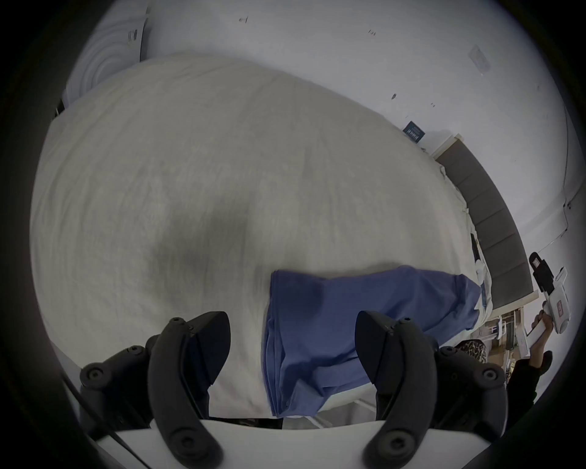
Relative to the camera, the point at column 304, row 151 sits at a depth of 28.1 cm.
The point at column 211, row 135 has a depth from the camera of 22.1 cm.
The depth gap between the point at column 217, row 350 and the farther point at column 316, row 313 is 8.7 cm.
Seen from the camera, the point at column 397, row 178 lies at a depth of 40.5 cm.
